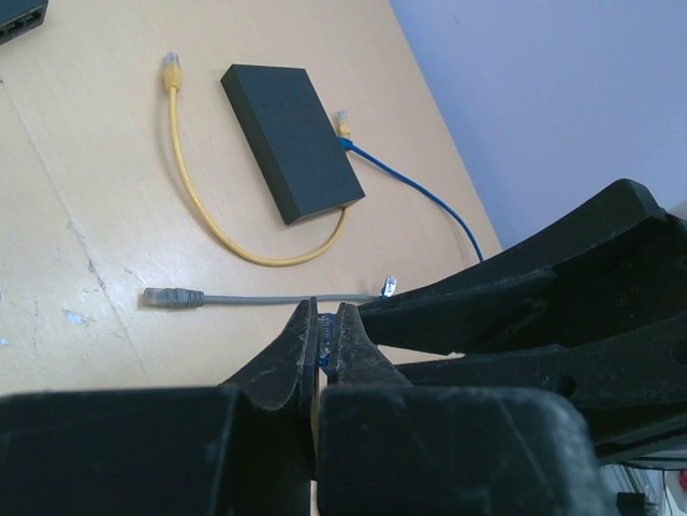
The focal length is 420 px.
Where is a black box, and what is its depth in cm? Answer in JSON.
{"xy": [298, 153], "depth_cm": 41.3}
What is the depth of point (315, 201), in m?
0.41
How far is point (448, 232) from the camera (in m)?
0.62
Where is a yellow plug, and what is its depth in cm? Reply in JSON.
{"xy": [173, 74], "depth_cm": 35.6}
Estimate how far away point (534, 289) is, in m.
0.15
